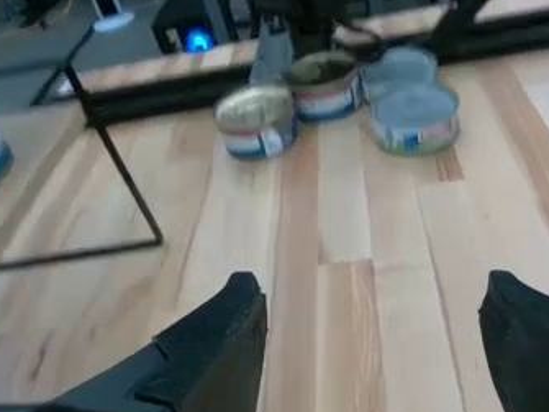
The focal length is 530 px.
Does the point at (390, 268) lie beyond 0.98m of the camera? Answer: No.
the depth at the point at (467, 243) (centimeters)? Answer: About 39cm.
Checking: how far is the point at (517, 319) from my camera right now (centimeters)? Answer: About 8cm.
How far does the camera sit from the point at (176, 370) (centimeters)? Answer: About 7cm.
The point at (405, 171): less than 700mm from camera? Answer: Yes.
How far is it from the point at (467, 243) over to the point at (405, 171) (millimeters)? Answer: About 109mm.
